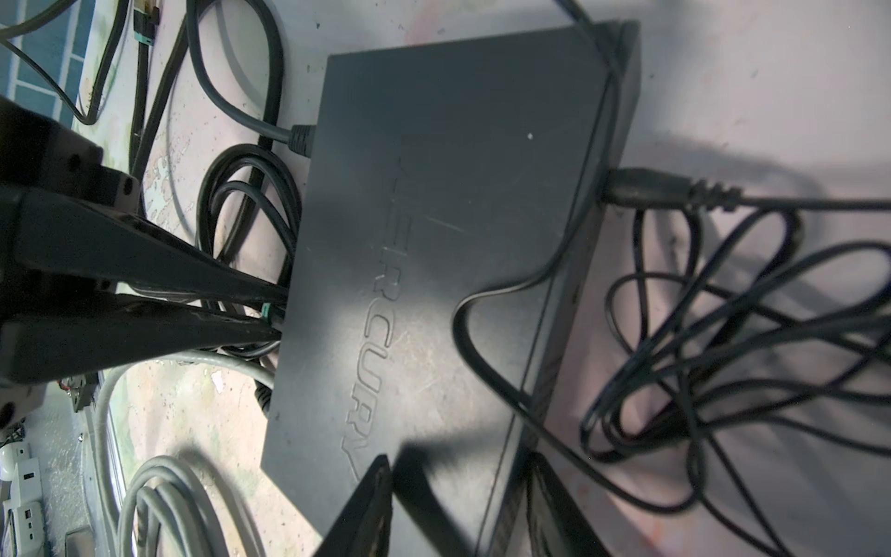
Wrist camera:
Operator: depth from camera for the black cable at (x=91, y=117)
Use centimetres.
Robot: 37.2 cm
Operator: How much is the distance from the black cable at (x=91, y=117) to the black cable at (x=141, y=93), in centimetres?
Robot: 17.0 cm
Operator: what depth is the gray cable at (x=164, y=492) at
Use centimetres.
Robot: 20.8 cm
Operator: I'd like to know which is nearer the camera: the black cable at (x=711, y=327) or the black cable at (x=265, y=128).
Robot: the black cable at (x=711, y=327)
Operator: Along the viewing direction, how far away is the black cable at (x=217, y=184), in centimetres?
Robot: 18.4 cm
